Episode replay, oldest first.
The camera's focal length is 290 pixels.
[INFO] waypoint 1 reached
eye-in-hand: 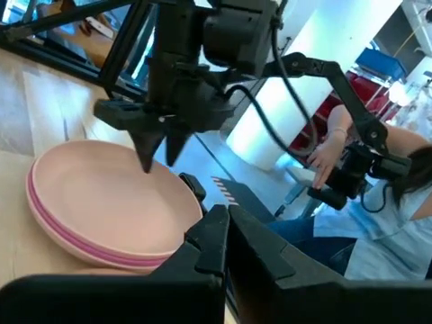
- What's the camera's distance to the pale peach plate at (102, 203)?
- approximately 0.340 m
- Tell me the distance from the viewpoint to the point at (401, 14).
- approximately 3.540 m
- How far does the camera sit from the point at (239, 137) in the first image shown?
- approximately 3.146 m
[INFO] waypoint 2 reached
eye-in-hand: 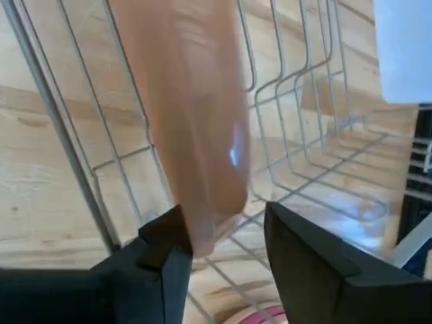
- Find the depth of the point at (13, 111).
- approximately 0.175 m
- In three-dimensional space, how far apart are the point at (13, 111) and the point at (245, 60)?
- approximately 0.200 m
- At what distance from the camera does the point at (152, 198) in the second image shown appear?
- approximately 0.238 m
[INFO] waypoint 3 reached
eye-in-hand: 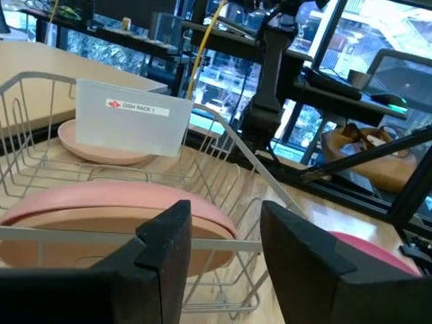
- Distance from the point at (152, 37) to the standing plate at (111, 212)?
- approximately 2.070 m
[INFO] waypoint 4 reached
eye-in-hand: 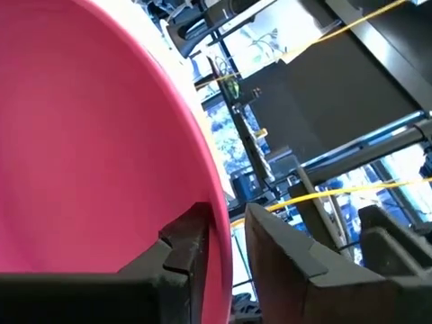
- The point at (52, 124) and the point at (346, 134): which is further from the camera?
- the point at (346, 134)
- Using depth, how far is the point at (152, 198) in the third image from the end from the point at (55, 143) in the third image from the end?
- approximately 0.085 m
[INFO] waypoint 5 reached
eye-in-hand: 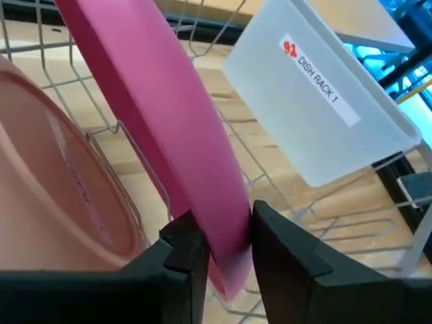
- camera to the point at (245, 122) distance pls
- approximately 0.391 m
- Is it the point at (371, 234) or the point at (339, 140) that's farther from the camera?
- the point at (371, 234)
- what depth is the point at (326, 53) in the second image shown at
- approximately 0.351 m
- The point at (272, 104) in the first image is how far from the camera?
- approximately 2.844 m
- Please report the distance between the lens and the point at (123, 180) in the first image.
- approximately 0.390 m
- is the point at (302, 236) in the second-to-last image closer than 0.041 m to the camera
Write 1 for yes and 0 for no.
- 0
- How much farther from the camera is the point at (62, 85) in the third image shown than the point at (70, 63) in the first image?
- 0.220 m
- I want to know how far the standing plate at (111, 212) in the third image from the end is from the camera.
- approximately 0.170 m
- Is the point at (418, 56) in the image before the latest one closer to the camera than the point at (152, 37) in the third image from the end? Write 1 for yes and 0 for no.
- 0
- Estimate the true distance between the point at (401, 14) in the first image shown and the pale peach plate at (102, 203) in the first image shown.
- approximately 4.305 m
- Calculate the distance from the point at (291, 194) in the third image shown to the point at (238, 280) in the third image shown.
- approximately 0.314 m
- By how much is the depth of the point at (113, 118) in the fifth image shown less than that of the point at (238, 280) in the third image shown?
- 0.073 m
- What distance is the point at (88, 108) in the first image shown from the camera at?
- approximately 0.546 m
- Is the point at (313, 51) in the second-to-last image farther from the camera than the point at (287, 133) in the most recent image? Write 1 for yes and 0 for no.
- 1
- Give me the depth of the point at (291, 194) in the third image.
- approximately 0.642 m
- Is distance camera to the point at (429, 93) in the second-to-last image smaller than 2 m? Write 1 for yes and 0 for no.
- 0
